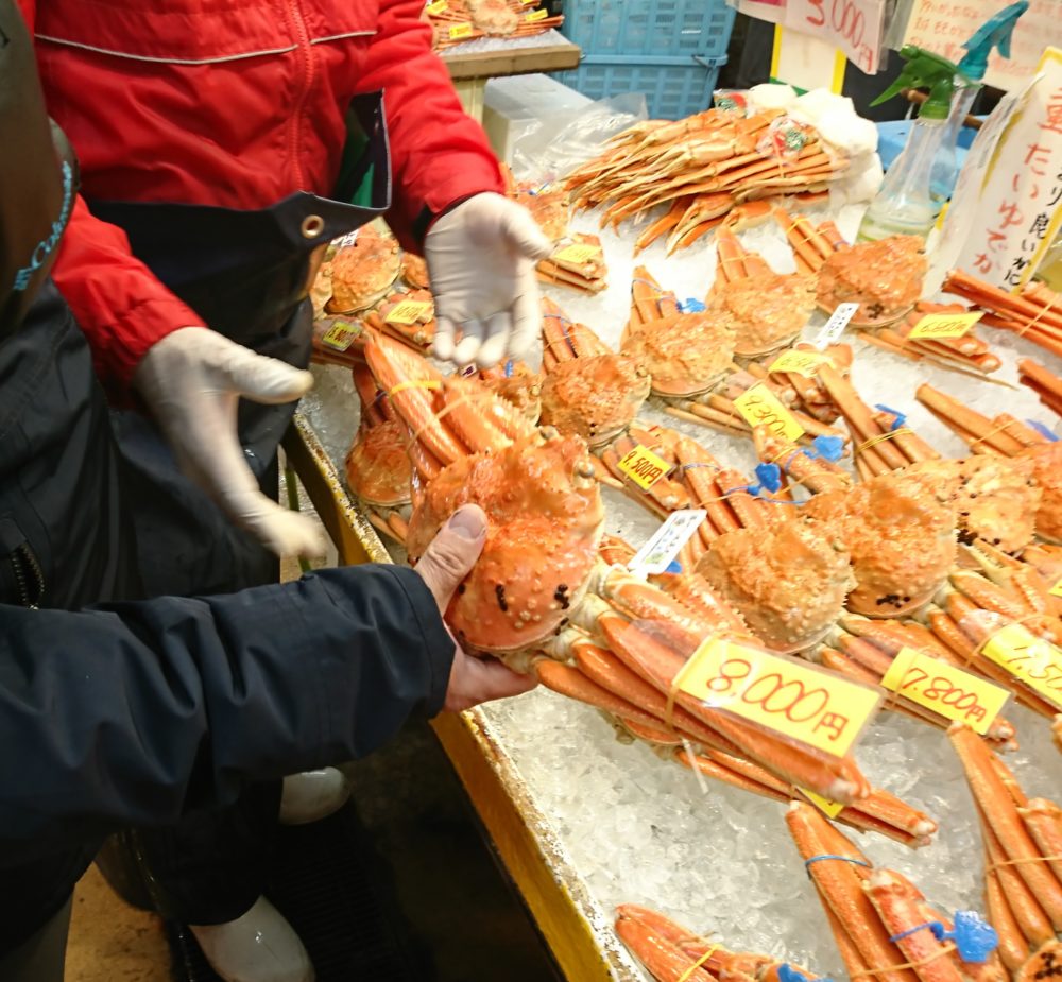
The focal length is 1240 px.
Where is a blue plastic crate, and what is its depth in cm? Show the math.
Position in the image: (651, 82)
Opposite edges: (555, 75), (713, 88)
Span in the image = √((713 - 555)² + (88 - 75)²) = 159 px
Actual span ≈ 29.2 cm
Distance = focal length · actual span / span in the image = 1240 · 29.2 / 159 = 227.7 cm
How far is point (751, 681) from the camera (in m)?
0.706
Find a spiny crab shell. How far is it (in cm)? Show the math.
Position in the image: (517, 538)
Opposite edges: (498, 653), (541, 430)
Span in the image = √((541 - 498)² + (653 - 430)²) = 227 px
Actual span ≈ 14.9 cm
Distance = focal length · actual span / span in the image = 1240 · 14.9 / 227 = 81.4 cm
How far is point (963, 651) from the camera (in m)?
0.915
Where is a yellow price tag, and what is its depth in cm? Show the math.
Position in the image: (780, 693)
Opposite edges: (686, 664), (867, 721)
Span in the image = √((867 - 686)² + (721 - 664)²) = 190 px
Actual span ≈ 10.5 cm
Distance = focal length · actual span / span in the image = 1240 · 10.5 / 190 = 68.5 cm
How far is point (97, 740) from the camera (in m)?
0.619
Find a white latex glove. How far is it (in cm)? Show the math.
Position in the image: (209, 431)
Opposite edges: (175, 331), (290, 554)
Span in the image = √((290 - 175)² + (554 - 331)²) = 251 px
Actual span ≈ 16.3 cm
Distance = focal length · actual span / span in the image = 1240 · 16.3 / 251 = 80.5 cm
